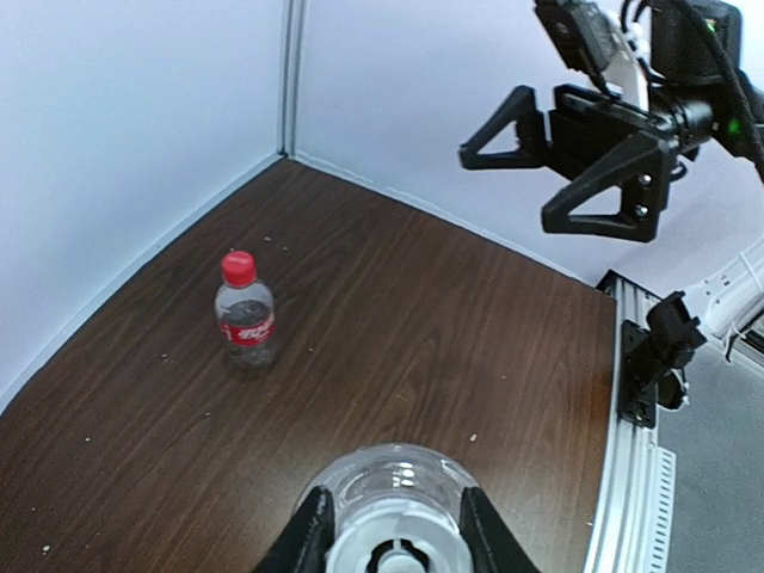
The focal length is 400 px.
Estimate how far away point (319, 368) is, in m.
0.472
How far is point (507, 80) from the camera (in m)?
0.549
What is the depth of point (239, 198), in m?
0.651
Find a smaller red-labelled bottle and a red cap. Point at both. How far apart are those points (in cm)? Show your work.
Smaller red-labelled bottle: pixel (245, 299), depth ≈ 36.7 cm
Red cap: pixel (240, 273), depth ≈ 34.2 cm
Offset across the image ≈ 2.3 cm
Depth offset = 36.7 − 34.2 = 2.5 cm
Total distance = √(offset across the image² + depth offset²) = √(2.3² + 2.5²) = 3.4 cm
